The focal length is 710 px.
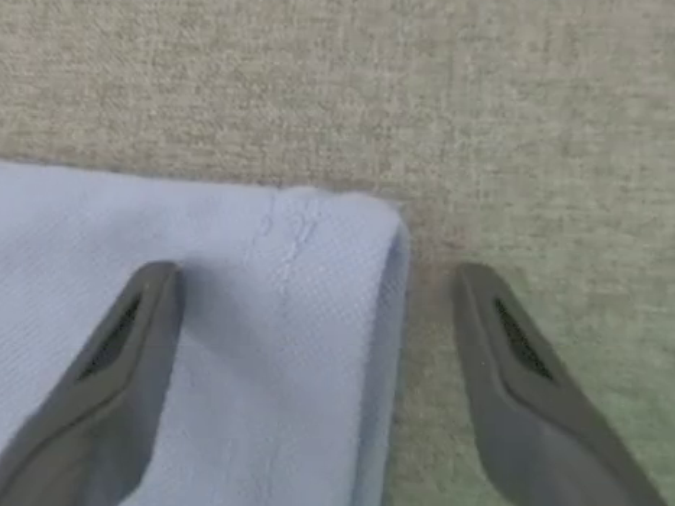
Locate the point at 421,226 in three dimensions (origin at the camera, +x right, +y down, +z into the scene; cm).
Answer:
(1.5, -0.5, 12.8)

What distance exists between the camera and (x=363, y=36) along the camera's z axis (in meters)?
0.137

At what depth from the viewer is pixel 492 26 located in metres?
0.134

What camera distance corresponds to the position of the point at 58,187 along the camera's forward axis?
131 mm

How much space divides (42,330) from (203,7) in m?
0.071

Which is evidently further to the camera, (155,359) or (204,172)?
(204,172)

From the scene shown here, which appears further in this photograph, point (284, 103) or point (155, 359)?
point (284, 103)

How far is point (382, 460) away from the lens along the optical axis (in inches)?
4.69

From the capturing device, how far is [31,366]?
0.413 feet

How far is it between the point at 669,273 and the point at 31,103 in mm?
126

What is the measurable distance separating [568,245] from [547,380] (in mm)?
44

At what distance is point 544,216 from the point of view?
12.6 cm

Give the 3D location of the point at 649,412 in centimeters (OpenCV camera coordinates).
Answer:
(5.1, 2.6, 11.9)

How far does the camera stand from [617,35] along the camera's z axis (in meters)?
0.131

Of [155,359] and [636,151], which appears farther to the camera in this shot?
[636,151]

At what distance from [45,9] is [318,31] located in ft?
0.198

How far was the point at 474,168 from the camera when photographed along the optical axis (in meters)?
0.129

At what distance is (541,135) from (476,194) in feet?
0.053

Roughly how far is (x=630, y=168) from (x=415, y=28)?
0.156 ft

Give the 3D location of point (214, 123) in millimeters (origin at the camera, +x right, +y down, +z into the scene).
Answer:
(-24, -25, 137)

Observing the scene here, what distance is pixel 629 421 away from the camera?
0.390 ft
